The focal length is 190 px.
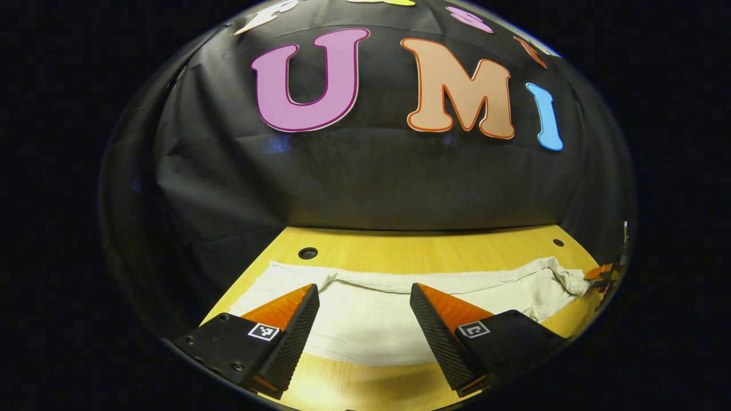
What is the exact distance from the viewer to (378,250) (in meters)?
0.47

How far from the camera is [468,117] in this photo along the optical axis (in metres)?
0.32

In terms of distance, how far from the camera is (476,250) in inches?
16.76

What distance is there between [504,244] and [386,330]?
0.44 meters

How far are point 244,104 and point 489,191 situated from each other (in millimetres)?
708

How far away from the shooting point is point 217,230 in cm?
47.3

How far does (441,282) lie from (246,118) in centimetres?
65.1

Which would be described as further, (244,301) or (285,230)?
(285,230)

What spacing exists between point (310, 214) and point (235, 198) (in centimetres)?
26.4

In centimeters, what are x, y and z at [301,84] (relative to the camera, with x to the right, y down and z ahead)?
(-14.3, -32.1, 30.3)

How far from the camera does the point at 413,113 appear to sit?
331 mm

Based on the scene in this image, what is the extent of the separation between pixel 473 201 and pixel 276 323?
50.6 cm

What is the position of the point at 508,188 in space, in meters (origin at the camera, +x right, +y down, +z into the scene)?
(0.401, -0.065, 0.394)

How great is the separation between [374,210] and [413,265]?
192 mm

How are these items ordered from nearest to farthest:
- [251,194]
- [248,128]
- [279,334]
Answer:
[279,334]
[248,128]
[251,194]

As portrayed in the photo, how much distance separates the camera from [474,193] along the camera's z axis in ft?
1.38

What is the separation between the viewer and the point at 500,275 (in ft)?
1.00

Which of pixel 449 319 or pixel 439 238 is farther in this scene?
pixel 439 238

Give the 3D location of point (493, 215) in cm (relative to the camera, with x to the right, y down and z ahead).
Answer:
(38.5, 2.2, 45.0)

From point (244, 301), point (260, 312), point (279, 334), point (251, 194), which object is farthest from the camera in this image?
point (251, 194)

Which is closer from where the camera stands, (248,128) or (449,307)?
(449,307)

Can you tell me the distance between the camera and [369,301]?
30.4cm

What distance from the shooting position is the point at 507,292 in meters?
0.26
